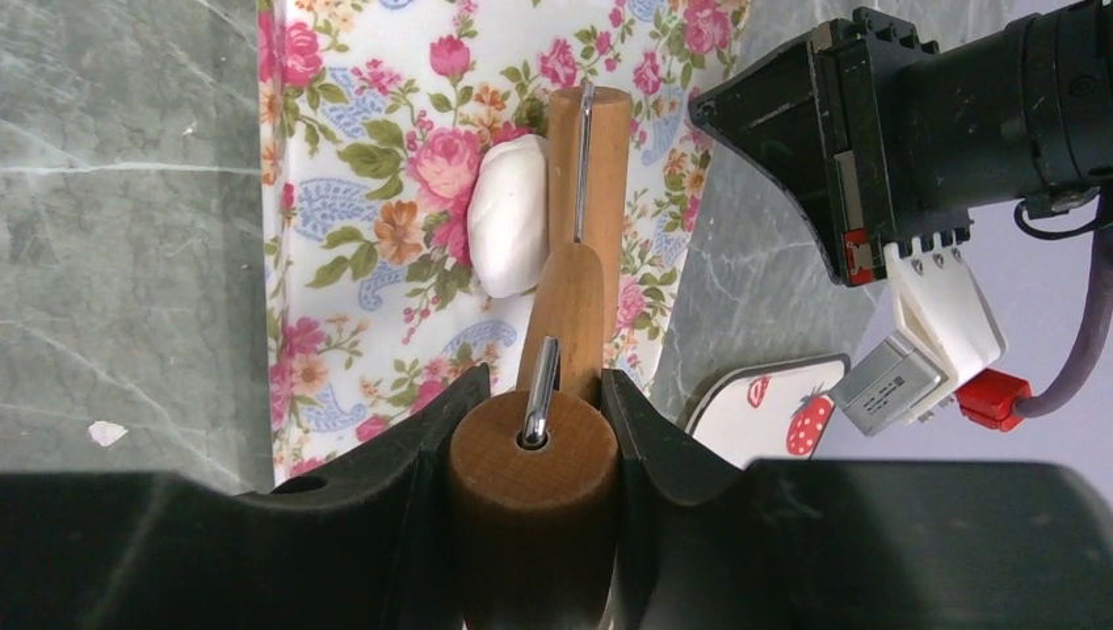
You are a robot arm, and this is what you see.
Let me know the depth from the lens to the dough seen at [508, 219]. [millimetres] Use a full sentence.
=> Along the camera's viewing axis, the dough seen at [508, 219] is 230 millimetres out.
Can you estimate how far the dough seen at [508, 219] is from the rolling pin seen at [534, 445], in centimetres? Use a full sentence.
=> Measured point to point, the rolling pin seen at [534, 445] and the dough seen at [508, 219] are 14.5 centimetres apart.
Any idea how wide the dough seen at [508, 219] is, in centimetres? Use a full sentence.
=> Side to side, the width of the dough seen at [508, 219] is about 3.2 centimetres.
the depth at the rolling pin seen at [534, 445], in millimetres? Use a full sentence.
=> The range from the camera to the rolling pin seen at [534, 445] is 100 millimetres.
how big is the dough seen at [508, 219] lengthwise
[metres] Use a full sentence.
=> Measured end to end, the dough seen at [508, 219] is approximately 0.064 metres.
